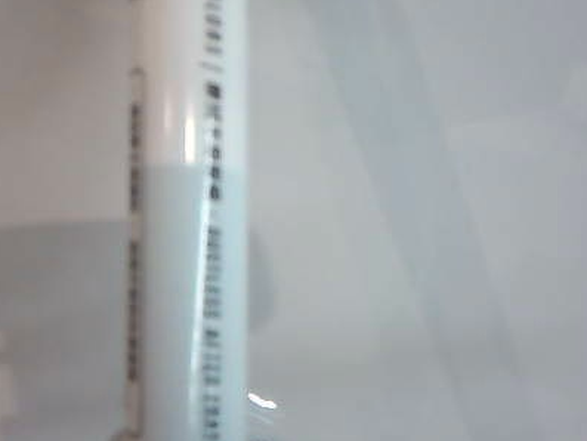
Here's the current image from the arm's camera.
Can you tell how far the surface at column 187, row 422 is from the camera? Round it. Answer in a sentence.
The surface at column 187, row 422 sits 8 centimetres from the camera.

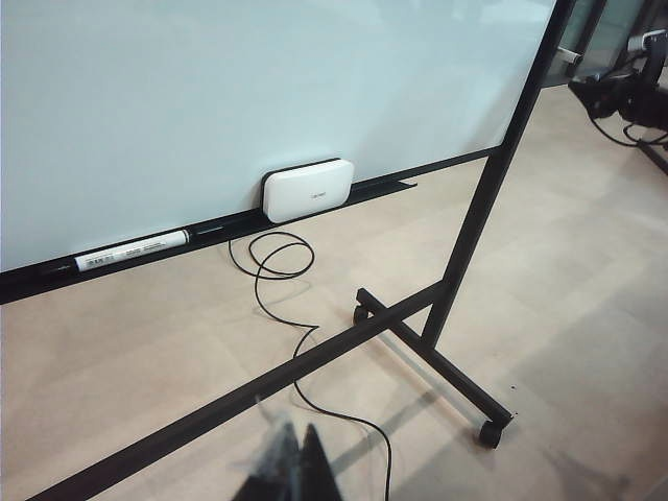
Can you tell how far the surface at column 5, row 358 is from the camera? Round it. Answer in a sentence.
The surface at column 5, row 358 sits 115 centimetres from the camera.

